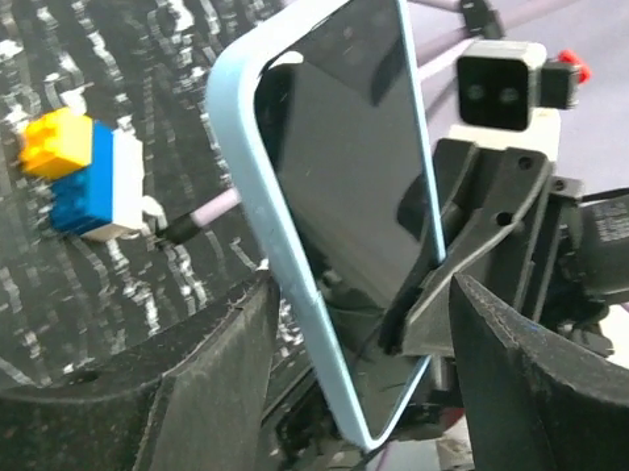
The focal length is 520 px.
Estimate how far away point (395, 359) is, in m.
0.187
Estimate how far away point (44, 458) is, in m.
0.049
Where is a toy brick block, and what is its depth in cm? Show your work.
Pixel: (55, 151)
Edge pixels: (54, 179), (59, 110)
Size in pixels = sqrt((59 - 54)**2 + (179 - 110)**2) = 69 px
Real size ~ 4.2 cm
Depth = focal length * real size / size in pixels = 520 * 4.2 / 69 = 31.7 cm
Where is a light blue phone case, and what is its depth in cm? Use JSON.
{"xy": [237, 70], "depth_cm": 9.9}
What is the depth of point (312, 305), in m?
0.134
